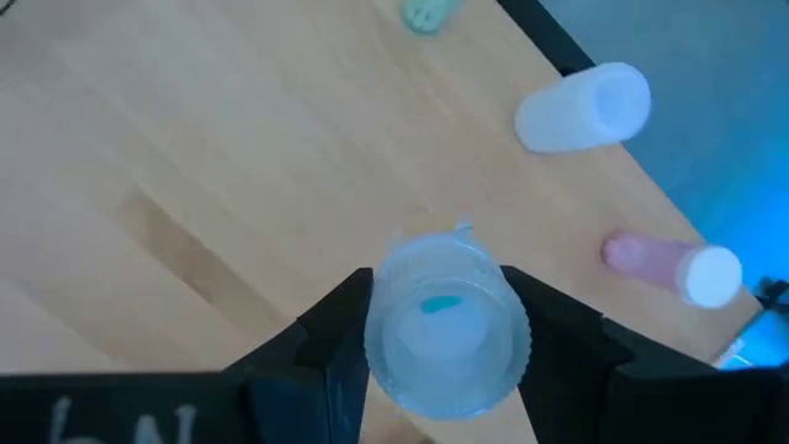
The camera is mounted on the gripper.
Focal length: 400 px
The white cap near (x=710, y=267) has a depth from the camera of 17.1cm.
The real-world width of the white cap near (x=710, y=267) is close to 2.8cm.
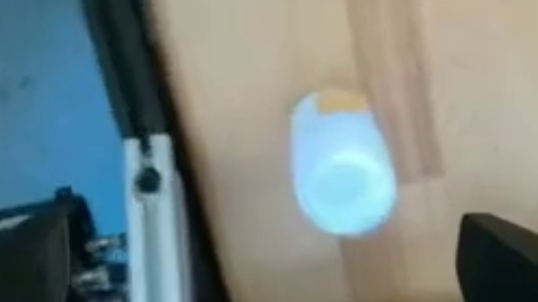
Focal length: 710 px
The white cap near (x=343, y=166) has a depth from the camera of 22.2cm.
